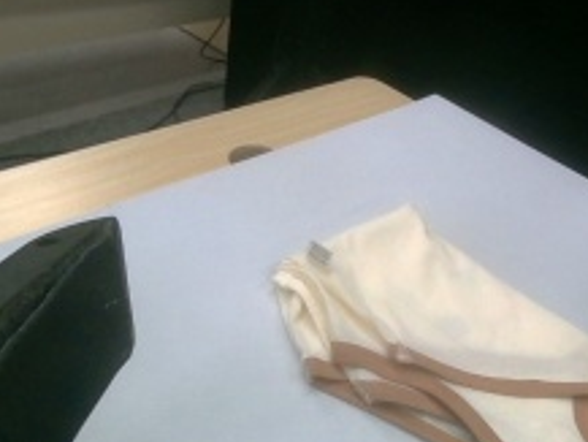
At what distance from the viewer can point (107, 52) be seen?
2064mm

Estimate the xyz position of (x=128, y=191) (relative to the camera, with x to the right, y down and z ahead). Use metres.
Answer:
(-0.128, -0.024, 0.475)

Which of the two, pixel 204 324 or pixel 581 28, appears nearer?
pixel 204 324

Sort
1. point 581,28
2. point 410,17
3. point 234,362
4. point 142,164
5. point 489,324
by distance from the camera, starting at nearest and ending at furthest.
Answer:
point 234,362 → point 489,324 → point 142,164 → point 581,28 → point 410,17

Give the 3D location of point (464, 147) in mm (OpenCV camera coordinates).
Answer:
(170, -73, 569)

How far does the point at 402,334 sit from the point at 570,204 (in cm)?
26.2

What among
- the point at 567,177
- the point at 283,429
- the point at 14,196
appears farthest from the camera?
the point at 567,177

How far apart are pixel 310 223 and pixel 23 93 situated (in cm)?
161.6

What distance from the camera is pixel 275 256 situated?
0.41 metres

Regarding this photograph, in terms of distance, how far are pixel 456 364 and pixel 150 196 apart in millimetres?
244

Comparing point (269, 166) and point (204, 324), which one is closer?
point (204, 324)

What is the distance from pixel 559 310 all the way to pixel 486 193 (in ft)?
0.45

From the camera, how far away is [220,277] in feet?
1.26

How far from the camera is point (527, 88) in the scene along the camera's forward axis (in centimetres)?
107.6

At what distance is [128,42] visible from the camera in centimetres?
213.4

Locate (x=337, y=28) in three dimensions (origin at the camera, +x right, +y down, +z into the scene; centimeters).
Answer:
(11.5, -50.4, 152.0)

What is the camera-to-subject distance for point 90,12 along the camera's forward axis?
1.53m

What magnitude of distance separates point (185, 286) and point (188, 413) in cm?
8.9

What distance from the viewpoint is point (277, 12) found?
146.2 cm

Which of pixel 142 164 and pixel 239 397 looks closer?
pixel 239 397

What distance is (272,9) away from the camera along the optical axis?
57.12 inches

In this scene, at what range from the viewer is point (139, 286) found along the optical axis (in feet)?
1.22

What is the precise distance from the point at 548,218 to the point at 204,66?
1782mm
